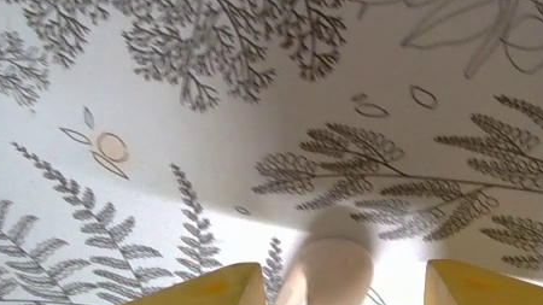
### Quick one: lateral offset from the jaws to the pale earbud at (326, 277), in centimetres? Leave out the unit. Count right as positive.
-0.4

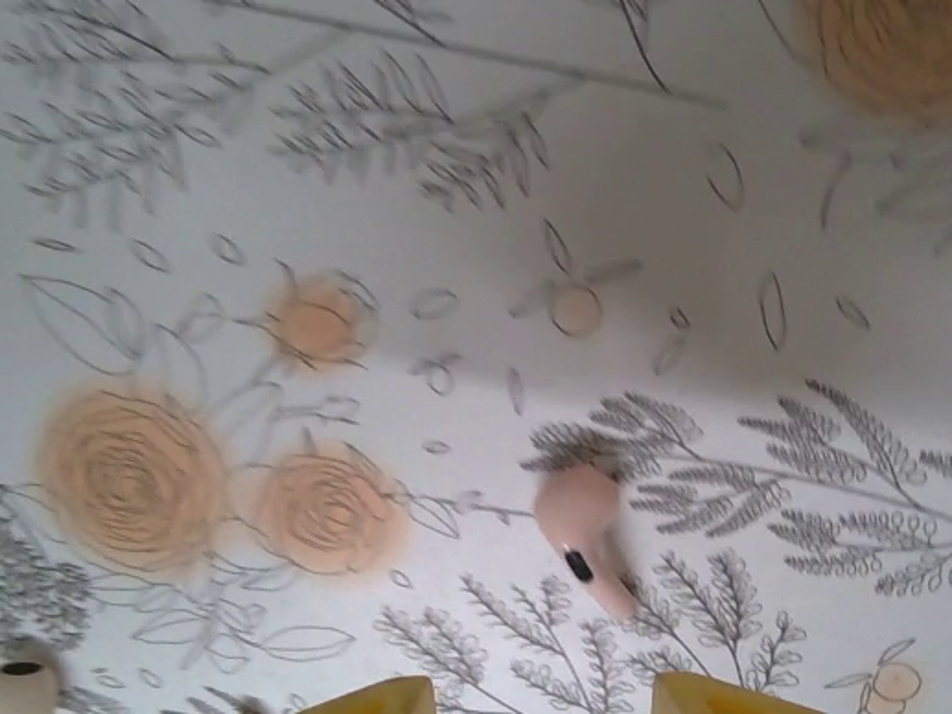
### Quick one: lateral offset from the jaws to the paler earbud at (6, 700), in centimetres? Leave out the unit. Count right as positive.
-11.5

